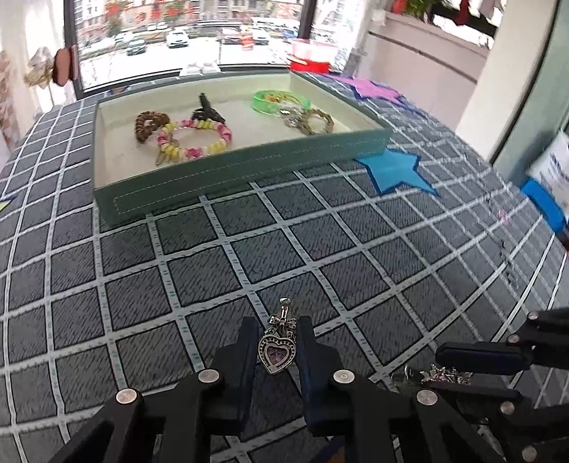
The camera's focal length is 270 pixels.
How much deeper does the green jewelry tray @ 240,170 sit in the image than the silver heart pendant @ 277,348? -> 7.7 centimeters.
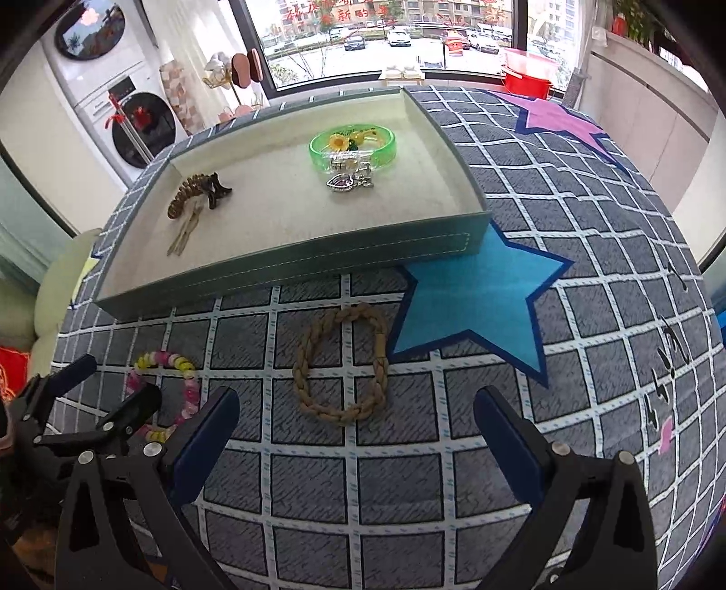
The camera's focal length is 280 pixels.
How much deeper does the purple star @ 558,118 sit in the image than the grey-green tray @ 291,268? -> 8.3 centimeters.
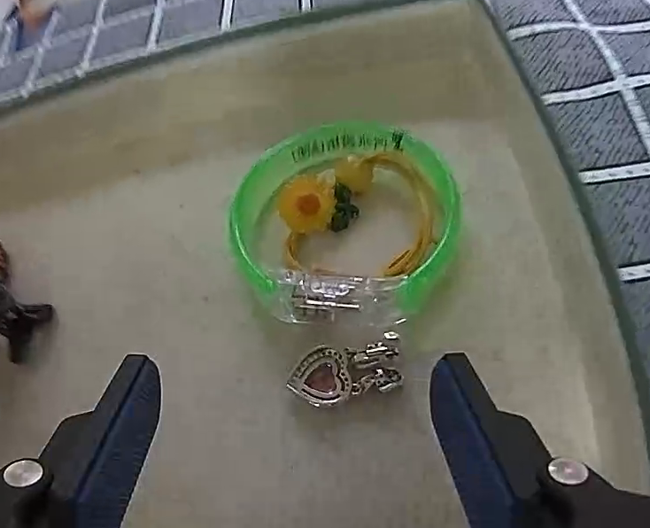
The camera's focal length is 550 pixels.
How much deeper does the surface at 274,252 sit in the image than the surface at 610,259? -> 5.1 centimeters.
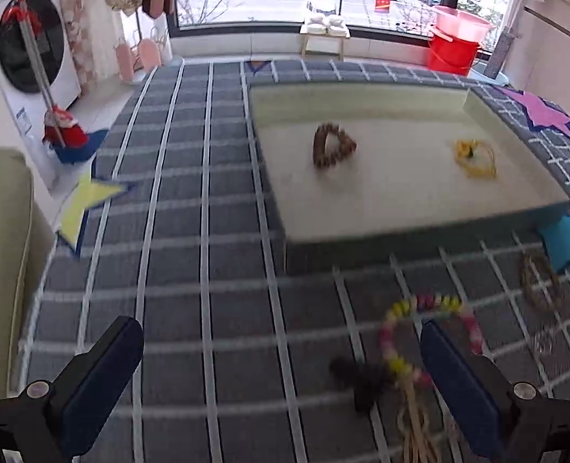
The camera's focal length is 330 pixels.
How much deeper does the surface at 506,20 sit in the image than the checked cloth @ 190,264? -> 128.3 centimeters.
